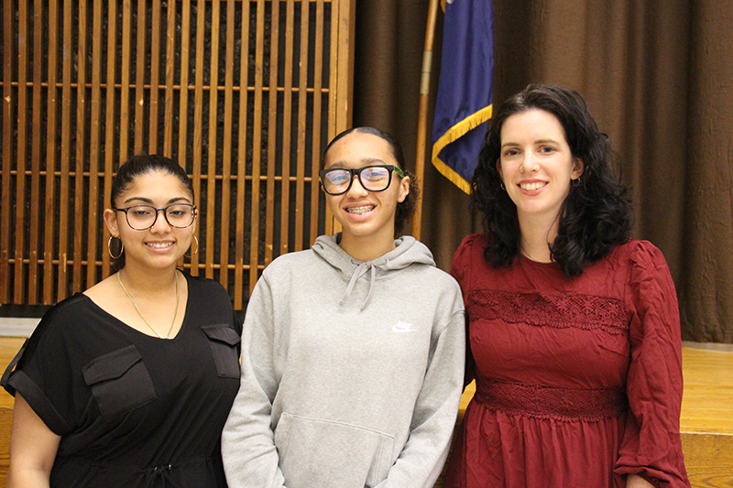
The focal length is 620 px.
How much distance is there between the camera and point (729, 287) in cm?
337

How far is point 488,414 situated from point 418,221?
1743 millimetres

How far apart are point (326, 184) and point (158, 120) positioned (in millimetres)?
1819

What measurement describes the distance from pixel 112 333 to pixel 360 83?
8.30 ft

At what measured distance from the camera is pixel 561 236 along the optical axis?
1.55 meters

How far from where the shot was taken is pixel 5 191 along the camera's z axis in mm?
3135

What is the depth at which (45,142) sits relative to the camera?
3.18m

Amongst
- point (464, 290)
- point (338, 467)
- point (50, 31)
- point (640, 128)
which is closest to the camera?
point (338, 467)

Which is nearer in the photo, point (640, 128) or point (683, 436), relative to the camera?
point (683, 436)

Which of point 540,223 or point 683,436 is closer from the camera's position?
point 540,223

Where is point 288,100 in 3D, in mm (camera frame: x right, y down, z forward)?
(-390, -717, 3082)

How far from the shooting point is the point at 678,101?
365 centimetres

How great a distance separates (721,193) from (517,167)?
7.88ft

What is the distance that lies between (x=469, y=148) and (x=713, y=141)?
4.38ft

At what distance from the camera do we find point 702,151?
342cm

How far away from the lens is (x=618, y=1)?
11.5 ft

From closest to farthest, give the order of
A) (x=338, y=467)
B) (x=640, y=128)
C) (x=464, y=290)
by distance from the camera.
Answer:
(x=338, y=467), (x=464, y=290), (x=640, y=128)

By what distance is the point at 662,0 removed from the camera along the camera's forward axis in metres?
3.63

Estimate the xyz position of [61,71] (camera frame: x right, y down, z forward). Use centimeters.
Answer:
(-155, -88, 315)

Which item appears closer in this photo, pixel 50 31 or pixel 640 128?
pixel 50 31

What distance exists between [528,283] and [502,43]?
2501 millimetres

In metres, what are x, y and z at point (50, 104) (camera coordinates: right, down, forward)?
(-1.59, -0.70, 3.12)

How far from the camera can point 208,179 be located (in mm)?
3109
